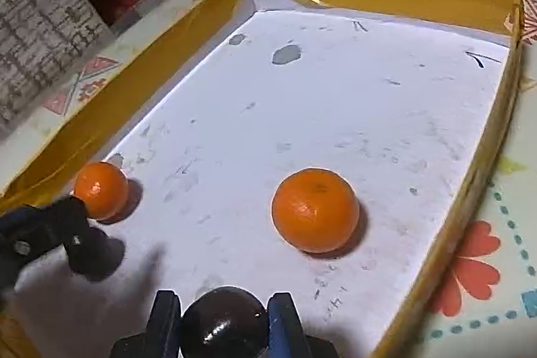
To reach the fruit located at (223, 329), the orange located at (313, 207) would have to move horizontally in the image, toward the left.
Vertical direction in the photo, the fruit located at (223, 329) to the orange located at (313, 207): up.
